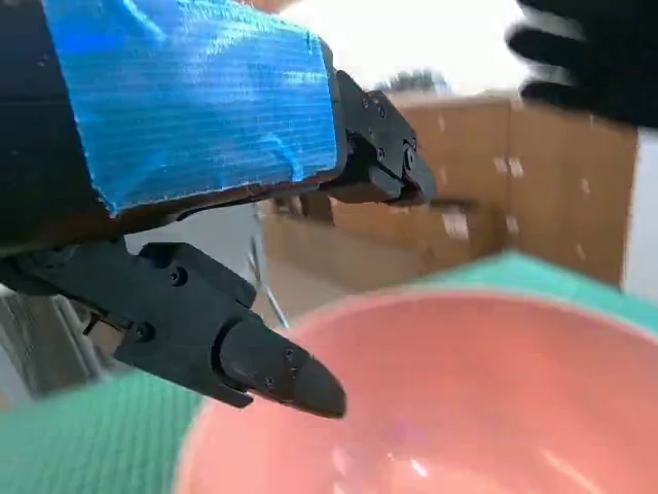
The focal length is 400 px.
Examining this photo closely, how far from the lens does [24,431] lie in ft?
1.025

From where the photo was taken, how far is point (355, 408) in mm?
235

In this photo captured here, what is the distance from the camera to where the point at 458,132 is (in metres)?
1.904

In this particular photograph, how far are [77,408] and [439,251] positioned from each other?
71.67 inches

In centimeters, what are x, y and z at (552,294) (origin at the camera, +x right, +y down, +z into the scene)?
(22.3, 4.5, 39.7)

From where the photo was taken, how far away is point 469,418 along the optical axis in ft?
0.772

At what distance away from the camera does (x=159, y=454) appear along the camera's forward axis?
0.271 meters

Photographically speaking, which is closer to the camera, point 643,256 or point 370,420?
point 370,420

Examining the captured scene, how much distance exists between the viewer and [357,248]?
2.586 meters

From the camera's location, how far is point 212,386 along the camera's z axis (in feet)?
0.326

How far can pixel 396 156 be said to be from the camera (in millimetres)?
135

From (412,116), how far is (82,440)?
2072 mm

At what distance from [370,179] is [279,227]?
3181 mm

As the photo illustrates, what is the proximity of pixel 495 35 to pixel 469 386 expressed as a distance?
6.738 feet

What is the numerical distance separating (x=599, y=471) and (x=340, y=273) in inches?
82.16

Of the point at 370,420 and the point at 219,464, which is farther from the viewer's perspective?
the point at 370,420

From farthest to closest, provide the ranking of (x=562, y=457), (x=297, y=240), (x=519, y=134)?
(x=297, y=240) > (x=519, y=134) > (x=562, y=457)

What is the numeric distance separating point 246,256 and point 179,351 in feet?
3.166

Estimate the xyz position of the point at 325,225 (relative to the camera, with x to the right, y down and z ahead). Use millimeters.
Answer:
(-17, -183, 3131)

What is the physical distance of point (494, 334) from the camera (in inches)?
9.18

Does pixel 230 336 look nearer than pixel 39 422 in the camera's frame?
Yes

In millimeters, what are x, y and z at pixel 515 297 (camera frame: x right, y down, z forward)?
(106, 27, 226)

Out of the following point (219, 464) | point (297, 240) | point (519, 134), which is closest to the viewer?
point (219, 464)
